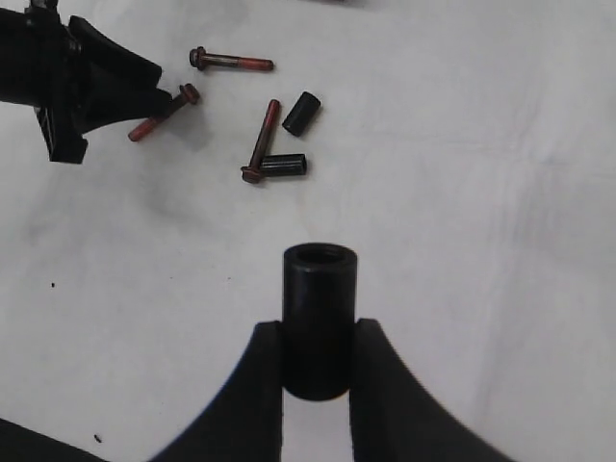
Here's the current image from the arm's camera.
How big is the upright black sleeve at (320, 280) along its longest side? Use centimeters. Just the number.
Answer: 3.8
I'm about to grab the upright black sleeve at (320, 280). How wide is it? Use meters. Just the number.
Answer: 0.018
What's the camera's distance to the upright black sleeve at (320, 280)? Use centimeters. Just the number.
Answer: 10.7
